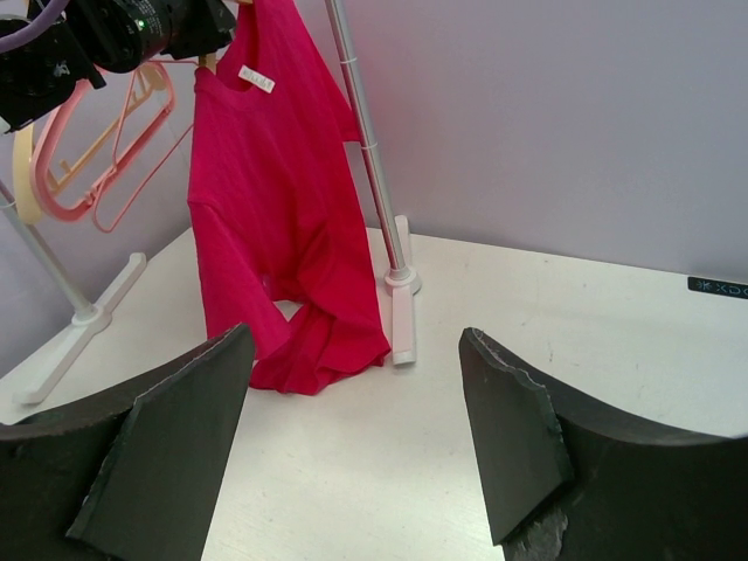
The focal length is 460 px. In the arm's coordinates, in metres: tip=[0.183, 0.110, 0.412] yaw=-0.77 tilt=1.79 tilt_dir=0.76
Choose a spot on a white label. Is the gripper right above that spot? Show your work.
White label: at (263, 82)
Going straight down, the gripper lands: below the image
Offset right in the image ≈ -0.117 m
Offset up in the image ≈ 0.416 m
Image right, in the arm's axes = (cos(yaw), sin(yaw)) = (cos(-0.77), sin(-0.77)) = (0.718, -0.696)
Image up, in the arm's axes = (-sin(yaw), cos(yaw)) = (0.696, 0.718)
Move = offset right * image right + offset up * image up = -0.117 * (0.718, -0.696) + 0.416 * (0.696, 0.718) = (0.206, 0.380) m
Target = tip + move = (0.183, 0.110) + (0.206, 0.380) = (0.389, 0.490) m
Length of the move = sqrt(0.206^2 + 0.380^2) = 0.432 m
Lined up (within 0.02 m)? 0.432 >= 0.02, so no
